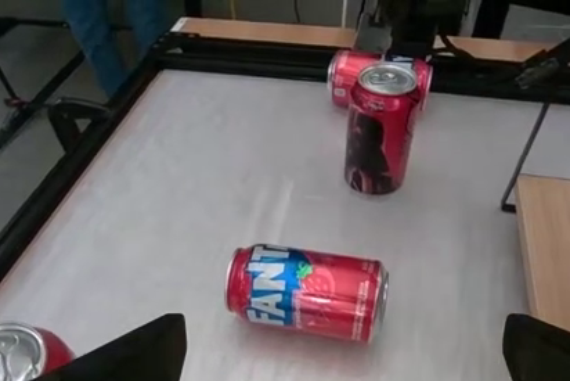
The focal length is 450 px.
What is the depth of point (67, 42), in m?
2.443
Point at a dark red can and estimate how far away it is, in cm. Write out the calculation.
Location: (349, 61)
Endpoints: (330, 96), (360, 52)
Size in the image = sqrt((360 - 330)^2 + (96 - 52)^2) = 53 px
Physical size: about 6.2 cm
Distance from the camera = focal length * physical size / size in the image = 450 * 6.2 / 53 = 52.6 cm
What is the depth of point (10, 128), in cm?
186.6
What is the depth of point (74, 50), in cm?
238.4
